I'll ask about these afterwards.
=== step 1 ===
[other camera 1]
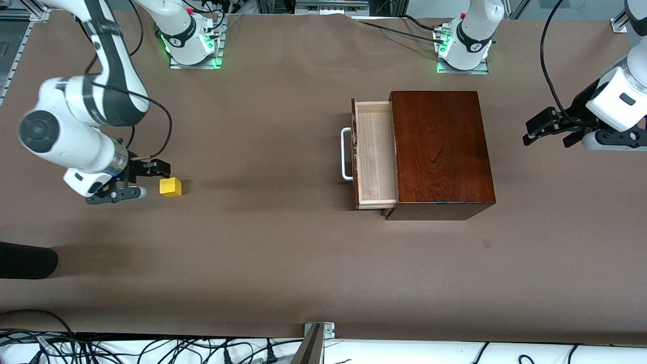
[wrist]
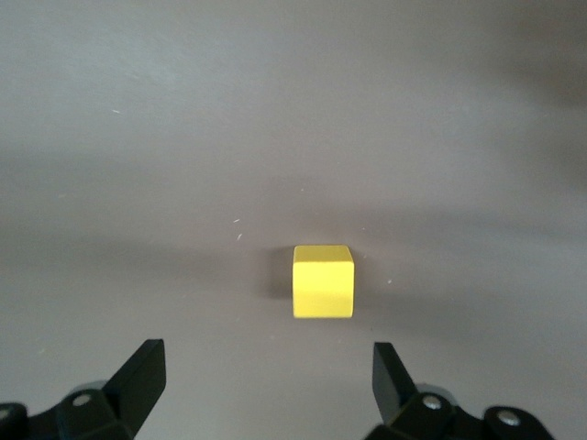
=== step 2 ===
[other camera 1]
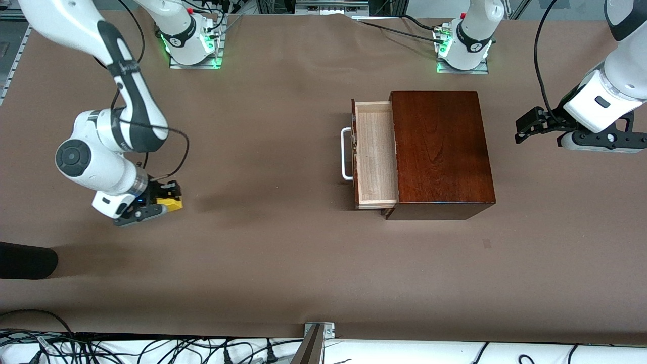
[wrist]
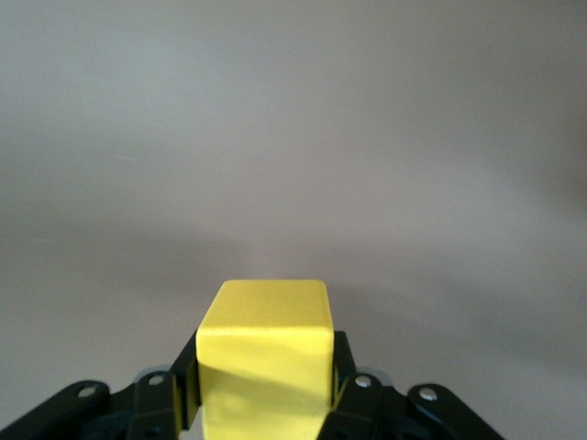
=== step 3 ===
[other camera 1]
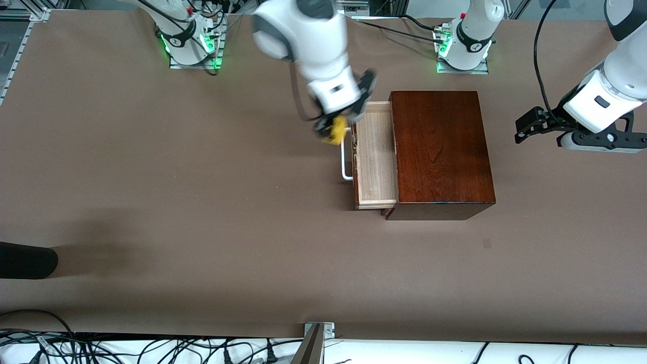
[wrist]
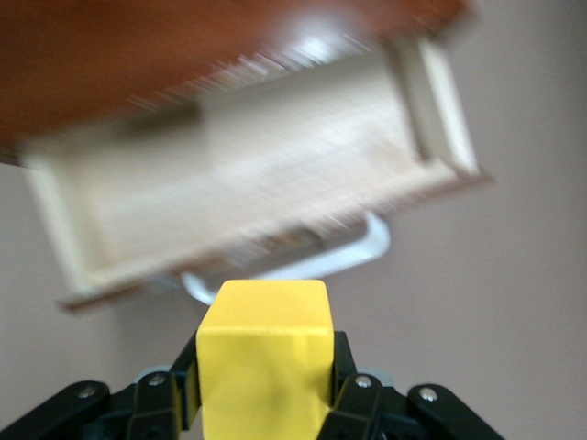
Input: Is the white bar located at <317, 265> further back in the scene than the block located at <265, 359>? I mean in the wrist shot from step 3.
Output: Yep.
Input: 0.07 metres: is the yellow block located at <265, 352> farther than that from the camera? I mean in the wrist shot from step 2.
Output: Yep.
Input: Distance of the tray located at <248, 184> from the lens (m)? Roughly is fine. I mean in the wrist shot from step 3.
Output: It's roughly 0.32 metres from the lens.
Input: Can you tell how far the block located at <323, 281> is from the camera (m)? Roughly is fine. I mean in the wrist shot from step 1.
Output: About 0.29 metres.
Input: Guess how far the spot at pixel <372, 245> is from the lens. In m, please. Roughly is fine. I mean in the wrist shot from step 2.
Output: About 0.27 metres.
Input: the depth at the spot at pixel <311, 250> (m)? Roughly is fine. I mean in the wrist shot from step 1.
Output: 0.32 metres, roughly.
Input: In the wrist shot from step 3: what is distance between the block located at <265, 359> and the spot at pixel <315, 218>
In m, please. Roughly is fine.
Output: Estimated: 0.18 metres.
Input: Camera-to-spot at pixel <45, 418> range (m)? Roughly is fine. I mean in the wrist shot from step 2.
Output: Somewhere near 0.10 metres.
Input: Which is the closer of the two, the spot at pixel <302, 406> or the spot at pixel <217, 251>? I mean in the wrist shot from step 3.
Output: The closer one is the spot at pixel <302, 406>.
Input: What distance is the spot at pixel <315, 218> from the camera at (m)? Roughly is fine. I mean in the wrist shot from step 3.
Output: The depth is 0.30 metres.
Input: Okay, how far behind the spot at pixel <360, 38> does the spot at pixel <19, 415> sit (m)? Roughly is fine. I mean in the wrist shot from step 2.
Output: That's about 0.06 metres.
